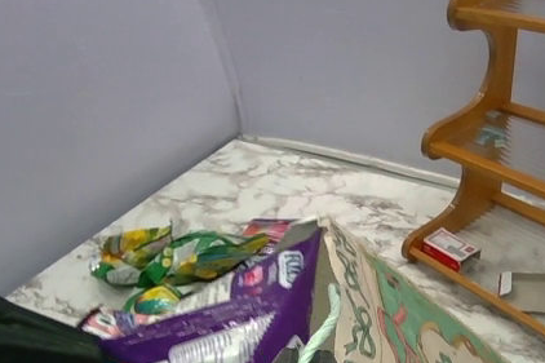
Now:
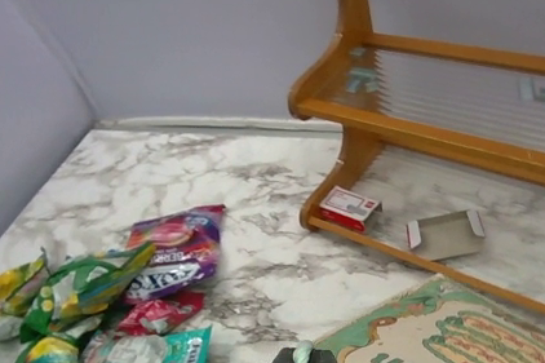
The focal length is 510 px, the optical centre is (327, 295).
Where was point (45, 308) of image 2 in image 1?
[164, 264]
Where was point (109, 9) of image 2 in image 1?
[283, 43]
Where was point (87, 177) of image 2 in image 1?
[221, 175]
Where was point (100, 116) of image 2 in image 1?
[243, 131]
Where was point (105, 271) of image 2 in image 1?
[224, 244]
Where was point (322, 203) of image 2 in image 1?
[425, 238]
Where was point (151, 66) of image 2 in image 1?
[303, 96]
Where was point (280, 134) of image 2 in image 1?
[399, 178]
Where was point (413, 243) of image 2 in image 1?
[503, 291]
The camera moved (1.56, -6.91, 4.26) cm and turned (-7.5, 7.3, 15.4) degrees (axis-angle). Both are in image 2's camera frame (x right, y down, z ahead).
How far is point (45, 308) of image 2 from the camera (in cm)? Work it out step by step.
In image 1: (164, 264)
Lens distortion: small
Without the rotation = (164, 264) rotated by (7.5, -7.3, -15.4) degrees = (75, 250)
Disparity in y = 250 - 308 = -58 px
Pixels from centre = 250 - 295 = -45 px
Depth = (focal length · move down - pixels from centre · move ahead) / disparity = (510 · (-6.91) - (-45) · 4.26) / (-58) = (-3524.1 - (-191.7)) / (-58) = -3332.4 / (-58) = 57.5 cm
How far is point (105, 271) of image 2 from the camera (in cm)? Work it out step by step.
In image 1: (224, 244)
Lens distortion: small
Without the rotation = (224, 244) rotated by (7.5, -7.3, -15.4) degrees = (132, 213)
Disparity in y = 213 - 271 = -58 px
Pixels from centre = 213 - 295 = -82 px
Depth = (focal length · move down - pixels from centre · move ahead) / disparity = (510 · (-6.91) - (-82) · 4.26) / (-58) = (-3524.1 - (-349.32)) / (-58) = -3174.78 / (-58) = 54.7 cm
